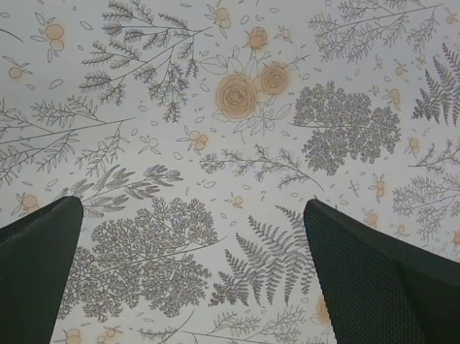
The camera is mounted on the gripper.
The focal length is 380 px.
the floral cloth located at (211, 70) offset from the gripper tips along pointing direction: 0.187 m.
lateral move to align with the floral cloth located at (211, 70): Right by 0.015 m.
